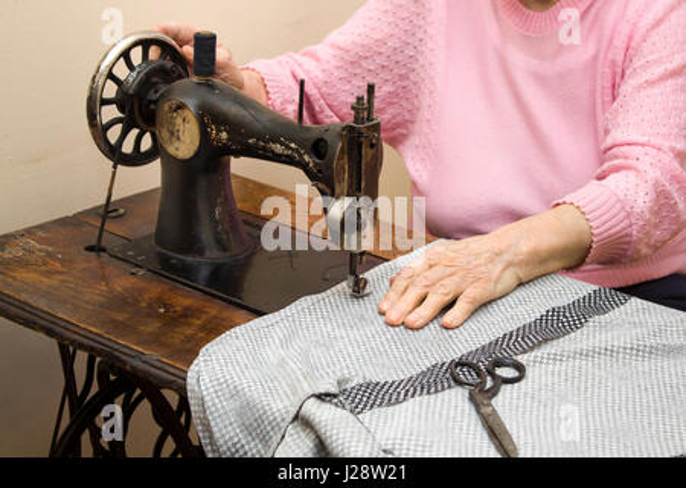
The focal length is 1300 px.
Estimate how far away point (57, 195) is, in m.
1.576
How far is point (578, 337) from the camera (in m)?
1.159
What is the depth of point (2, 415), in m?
1.605
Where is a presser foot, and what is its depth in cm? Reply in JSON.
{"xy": [355, 278], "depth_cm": 120.8}
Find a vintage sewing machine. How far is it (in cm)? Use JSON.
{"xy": [203, 185], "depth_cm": 133.1}
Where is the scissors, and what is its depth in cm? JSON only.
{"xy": [488, 395], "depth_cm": 107.2}
